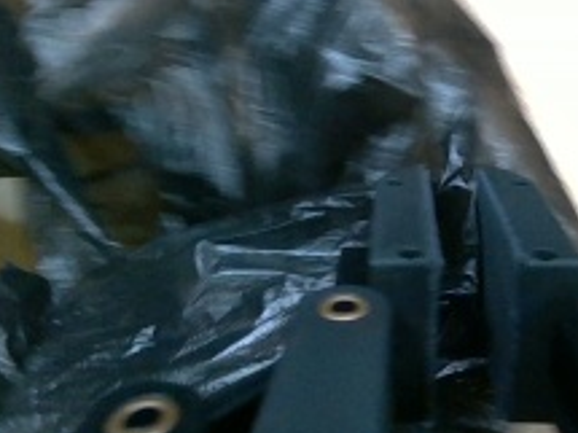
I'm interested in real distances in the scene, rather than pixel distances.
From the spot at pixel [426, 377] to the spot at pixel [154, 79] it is 5.2 in.
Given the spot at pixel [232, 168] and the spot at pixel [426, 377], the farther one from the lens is the spot at pixel [232, 168].
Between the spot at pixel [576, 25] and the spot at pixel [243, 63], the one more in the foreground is the spot at pixel [243, 63].
